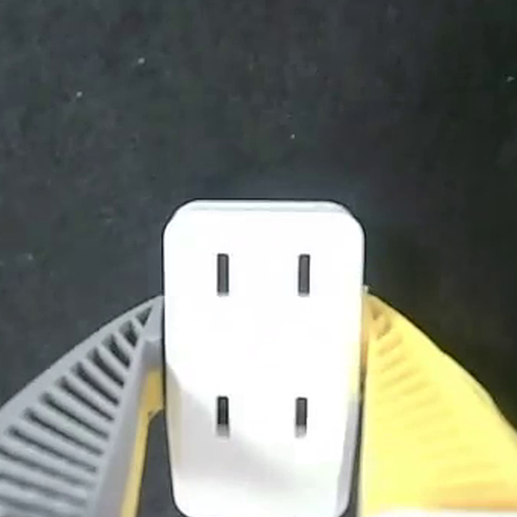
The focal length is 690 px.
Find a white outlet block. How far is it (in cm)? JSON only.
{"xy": [264, 276], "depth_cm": 10.1}
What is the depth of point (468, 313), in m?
0.117
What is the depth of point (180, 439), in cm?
10.7
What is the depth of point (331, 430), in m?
0.104
